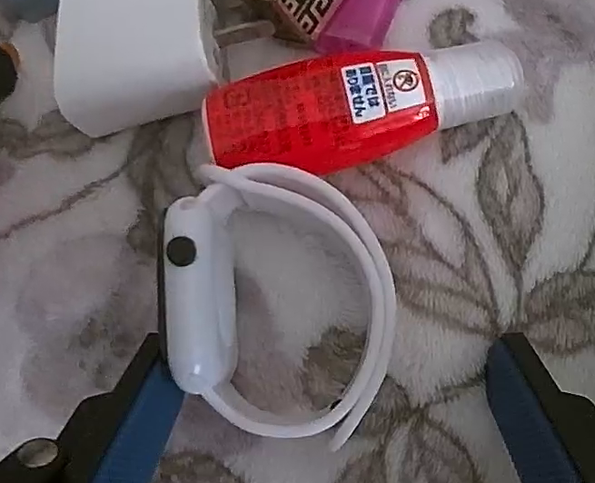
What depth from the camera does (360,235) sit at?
0.406 feet

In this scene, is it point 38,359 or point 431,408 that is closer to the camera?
point 431,408

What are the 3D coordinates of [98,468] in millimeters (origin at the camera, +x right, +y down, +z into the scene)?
(-32, 36, 80)

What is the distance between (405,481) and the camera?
0.404ft

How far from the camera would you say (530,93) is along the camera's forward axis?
13.6cm

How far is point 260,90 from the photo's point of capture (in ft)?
0.42

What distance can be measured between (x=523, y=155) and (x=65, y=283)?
13.0 cm

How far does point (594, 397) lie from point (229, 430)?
8.9cm

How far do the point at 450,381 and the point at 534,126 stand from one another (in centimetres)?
6.8

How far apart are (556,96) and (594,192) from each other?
28 mm

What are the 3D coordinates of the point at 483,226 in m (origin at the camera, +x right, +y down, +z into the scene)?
(0.045, -0.003, 0.132)

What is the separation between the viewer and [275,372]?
134mm

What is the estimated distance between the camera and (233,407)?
0.12 metres

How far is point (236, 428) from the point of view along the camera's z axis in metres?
0.13

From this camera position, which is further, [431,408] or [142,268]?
[142,268]

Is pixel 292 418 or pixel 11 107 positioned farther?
pixel 11 107

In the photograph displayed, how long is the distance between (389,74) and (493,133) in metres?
0.03

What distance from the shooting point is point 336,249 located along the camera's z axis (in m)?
0.14

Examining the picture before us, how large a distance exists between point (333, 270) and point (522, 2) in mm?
94

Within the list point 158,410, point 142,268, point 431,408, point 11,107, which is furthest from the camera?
point 11,107

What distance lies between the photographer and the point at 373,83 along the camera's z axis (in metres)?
0.12

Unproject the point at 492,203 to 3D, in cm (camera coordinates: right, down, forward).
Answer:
(4.8, -0.9, 13.3)

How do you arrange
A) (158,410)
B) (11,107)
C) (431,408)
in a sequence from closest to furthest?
1. (158,410)
2. (431,408)
3. (11,107)
